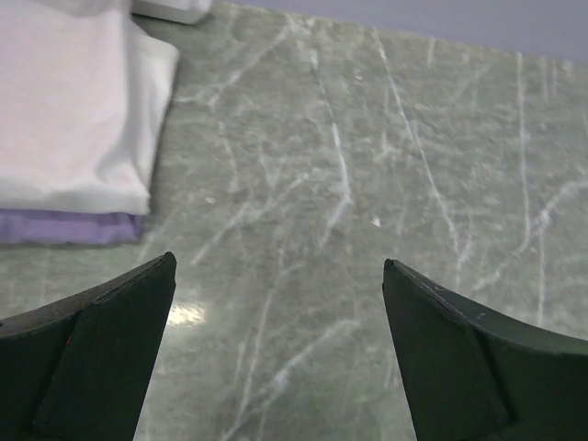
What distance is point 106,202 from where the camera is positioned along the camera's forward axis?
27.6cm

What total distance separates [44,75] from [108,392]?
28.4cm

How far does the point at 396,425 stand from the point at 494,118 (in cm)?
40.6

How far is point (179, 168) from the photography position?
36.0cm

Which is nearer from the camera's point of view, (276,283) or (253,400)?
(253,400)

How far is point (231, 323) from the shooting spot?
1.058 ft

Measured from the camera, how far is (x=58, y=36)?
0.292 meters

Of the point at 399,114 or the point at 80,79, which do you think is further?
the point at 399,114

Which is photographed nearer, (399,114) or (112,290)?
(112,290)

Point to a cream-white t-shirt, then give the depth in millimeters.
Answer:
(64, 102), 280 millimeters

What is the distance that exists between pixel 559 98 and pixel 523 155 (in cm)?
14.3

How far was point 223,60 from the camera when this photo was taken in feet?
1.368

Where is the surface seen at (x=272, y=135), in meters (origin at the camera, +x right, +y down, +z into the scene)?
(-0.022, -0.096, 0.397)

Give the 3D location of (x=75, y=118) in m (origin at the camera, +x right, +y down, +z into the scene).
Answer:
(-0.170, -0.082, 0.279)

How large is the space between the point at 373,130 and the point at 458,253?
0.564 ft

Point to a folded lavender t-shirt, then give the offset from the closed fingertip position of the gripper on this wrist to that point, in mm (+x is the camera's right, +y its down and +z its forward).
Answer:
(64, 227), offset (-182, -14, 145)

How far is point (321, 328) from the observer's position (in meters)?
0.338

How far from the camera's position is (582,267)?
0.432 meters

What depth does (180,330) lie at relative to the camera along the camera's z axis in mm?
311
